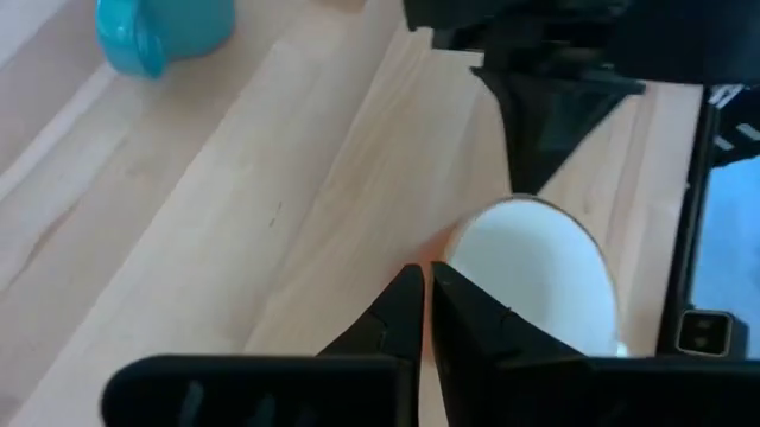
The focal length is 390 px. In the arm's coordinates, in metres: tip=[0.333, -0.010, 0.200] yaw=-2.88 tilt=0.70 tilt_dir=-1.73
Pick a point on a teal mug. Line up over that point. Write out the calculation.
Teal mug: at (154, 31)
Going straight down, the gripper lands at: (320, 310)
Offset right in the picture ≈ -0.123 m
Offset up in the picture ≈ 0.181 m
Picture right, in the arm's axes = (cos(yaw), sin(yaw)) = (cos(-2.88), sin(-2.88)) = (-0.966, -0.259)
Picture up, in the arm's axes = (-sin(yaw), cos(yaw)) = (0.259, -0.966)
Move = offset right × picture right + offset up × picture up = -0.123 × (-0.966, -0.259) + 0.181 × (0.259, -0.966) = (0.166, -0.143) m
Goal = tip + move = (0.333, -0.010) + (0.166, -0.143) = (0.499, -0.153) m
Length of the move = √(0.166² + (-0.143)²) = 0.219 m
Already lined up (within 0.02 m)? 0.219 ≥ 0.02, so no
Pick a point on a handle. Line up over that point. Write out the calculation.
Handle: at (131, 42)
Going straight down, the gripper lands at: (320, 310)
Offset right in the picture ≈ -0.131 m
Offset up in the picture ≈ 0.160 m
Picture right, in the arm's axes = (cos(yaw), sin(yaw)) = (cos(-2.88), sin(-2.88)) = (-0.966, -0.259)
Picture up, in the arm's axes = (-sin(yaw), cos(yaw)) = (0.259, -0.966)
Move = offset right × picture right + offset up × picture up = -0.131 × (-0.966, -0.259) + 0.160 × (0.259, -0.966) = (0.168, -0.121) m
Goal = tip + move = (0.333, -0.010) + (0.168, -0.121) = (0.501, -0.131) m
Length of the move = √(0.168² + (-0.121)²) = 0.207 m
Already lined up (within 0.02 m)? 0.207 ≥ 0.02, so no
